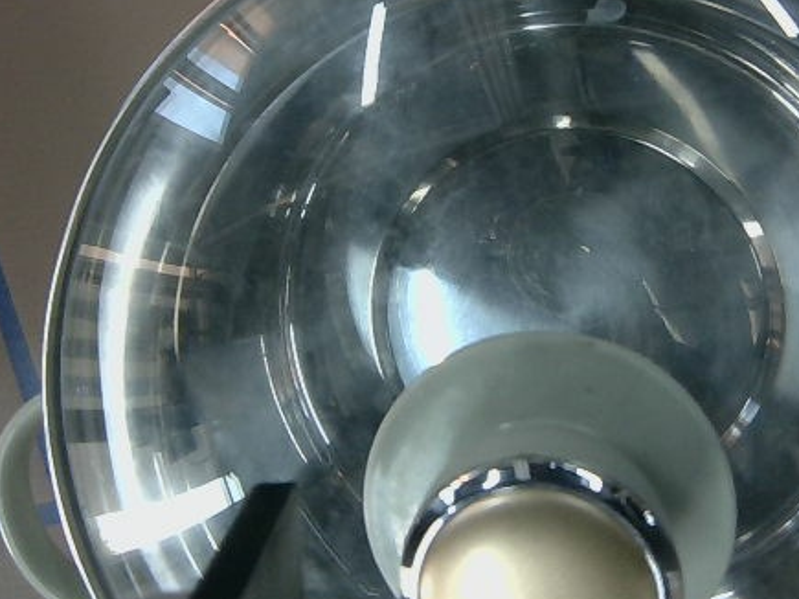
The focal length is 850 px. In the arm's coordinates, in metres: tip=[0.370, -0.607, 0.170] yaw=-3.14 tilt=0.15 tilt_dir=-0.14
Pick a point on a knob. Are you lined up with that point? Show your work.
Knob: pixel (537, 576)
Spot straight below the gripper: (553, 498)
Error right in the picture ≈ 0.000 m
Error up in the picture ≈ 0.001 m
Picture right, in the arm's axes = (cos(yaw), sin(yaw)) = (cos(-3.14), sin(-3.14)) = (-1.000, -0.002)
Picture up, in the arm's axes = (-sin(yaw), cos(yaw)) = (0.002, -1.000)
Move = error right × picture right + error up × picture up = 0.000 × (-1.000, -0.002) + 0.001 × (0.002, -1.000) = (0.000, -0.001) m
Target = tip + move = (0.370, -0.607) + (0.000, -0.001) = (0.370, -0.608) m
Length of the move = √(0.000² + (-0.001)²) = 0.001 m
Lined up (within 0.02 m)? 0.001 < 0.02, so yes
